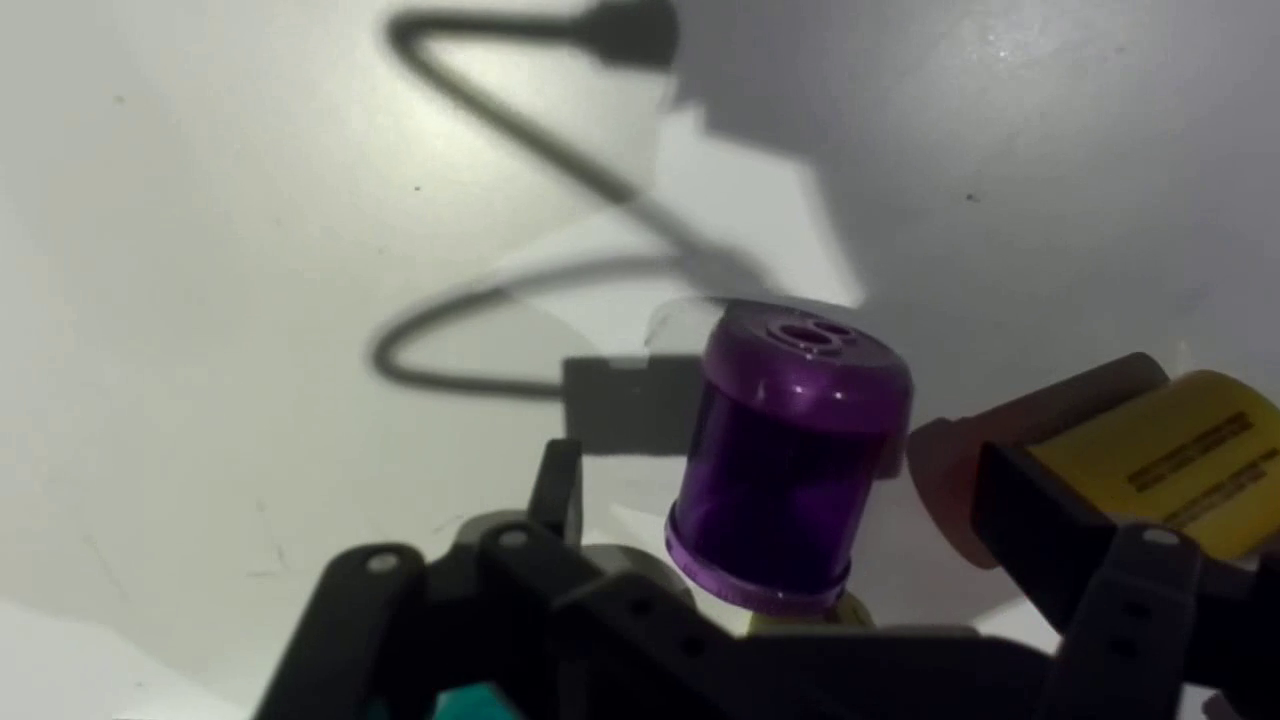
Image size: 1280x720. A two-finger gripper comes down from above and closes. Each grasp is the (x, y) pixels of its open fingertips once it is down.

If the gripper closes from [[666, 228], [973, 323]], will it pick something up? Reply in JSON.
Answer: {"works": false, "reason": "slips"}

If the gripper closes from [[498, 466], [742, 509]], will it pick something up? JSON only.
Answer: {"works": false, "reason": "finger_hits_object"}

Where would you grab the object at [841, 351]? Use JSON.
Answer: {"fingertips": [[645, 415], [894, 459]]}

